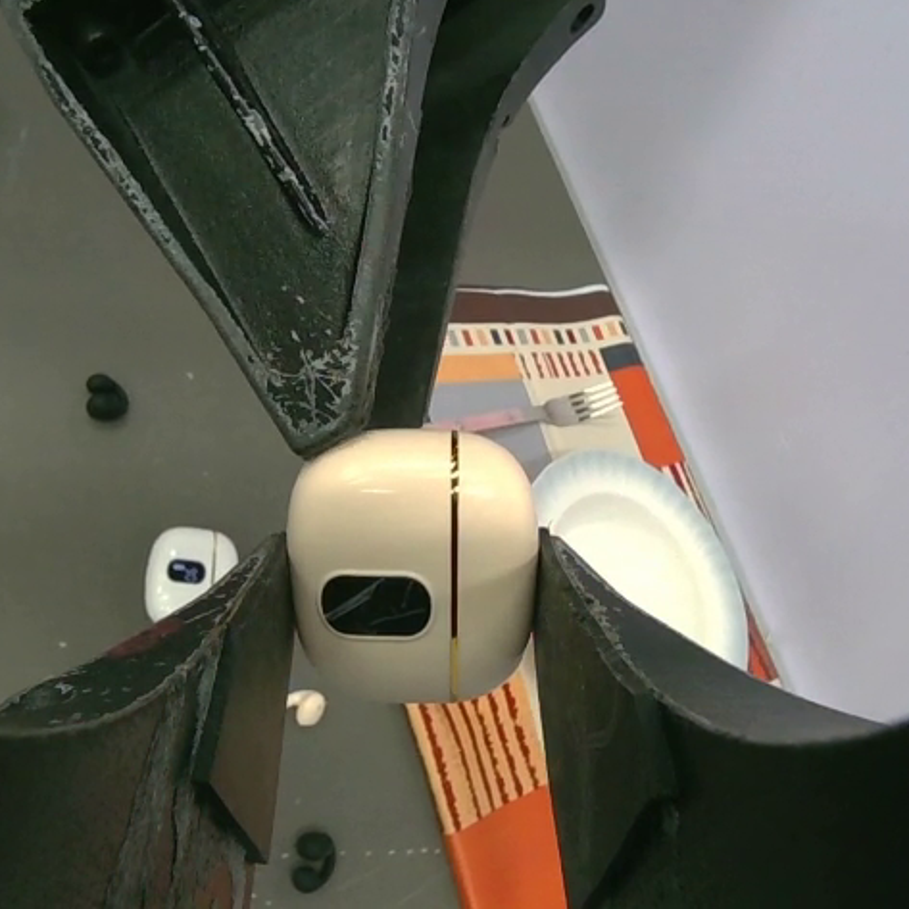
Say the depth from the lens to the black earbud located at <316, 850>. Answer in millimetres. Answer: It's about 370 mm away.
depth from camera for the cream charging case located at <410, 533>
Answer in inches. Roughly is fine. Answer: It's 5 in away.
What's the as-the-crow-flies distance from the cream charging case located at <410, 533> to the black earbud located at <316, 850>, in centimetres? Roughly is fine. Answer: Roughly 31 cm.
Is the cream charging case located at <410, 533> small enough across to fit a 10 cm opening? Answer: yes
